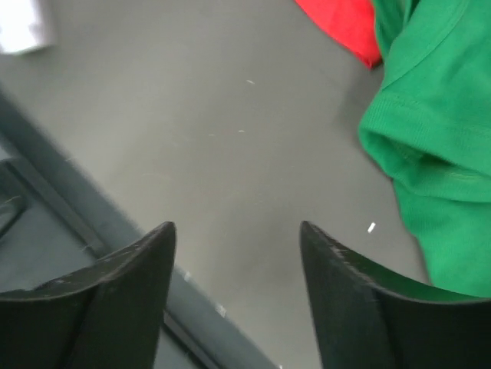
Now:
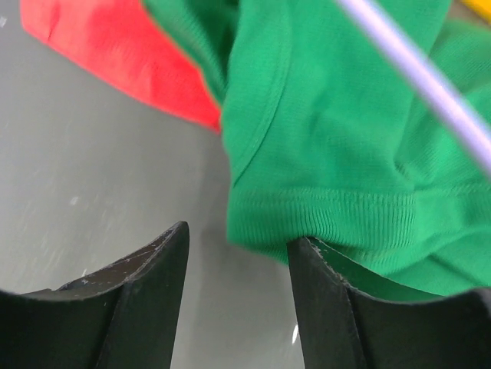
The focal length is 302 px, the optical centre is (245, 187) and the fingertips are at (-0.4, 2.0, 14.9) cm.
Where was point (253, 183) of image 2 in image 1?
[398, 90]
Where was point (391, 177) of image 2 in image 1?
out of view
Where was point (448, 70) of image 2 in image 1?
out of view
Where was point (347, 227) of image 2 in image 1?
[447, 147]
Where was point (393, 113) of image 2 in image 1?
out of view
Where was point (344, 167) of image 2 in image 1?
[462, 104]
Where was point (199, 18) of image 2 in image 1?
out of view
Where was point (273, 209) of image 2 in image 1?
[402, 112]
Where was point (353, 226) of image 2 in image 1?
[452, 148]
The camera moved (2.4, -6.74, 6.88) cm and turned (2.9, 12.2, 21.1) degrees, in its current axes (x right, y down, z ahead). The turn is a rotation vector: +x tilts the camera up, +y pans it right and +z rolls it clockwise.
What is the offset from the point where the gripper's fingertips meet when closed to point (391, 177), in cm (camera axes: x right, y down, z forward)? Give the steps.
In image 1: out of view, so can't triangulate
Depth ≈ 13.2 cm
Right of the camera = (x - centre x) * depth / focal length = (391 - 245) * 13.2 / 302 = 6.4 cm
Down from the camera = (y - centre y) * depth / focal length = (177 - 187) * 13.2 / 302 = -0.4 cm
Offset = (right, down, depth) - fingertips = (6.4, -0.4, 13.2) - (-0.4, 2.0, 14.9) = (6.8, -2.4, -1.7) cm
Between the fingers? no
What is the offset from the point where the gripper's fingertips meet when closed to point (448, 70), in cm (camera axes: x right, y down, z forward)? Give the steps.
In image 1: out of view, so can't triangulate
Depth ≈ 17.0 cm
Right of the camera ≈ 11.6 cm
Down from the camera ≈ -6.7 cm
Offset = (right, down, depth) - fingertips = (11.6, -6.7, 17.0) - (-0.4, 2.0, 14.9) = (12.0, -8.7, 2.1) cm
Between the fingers? no
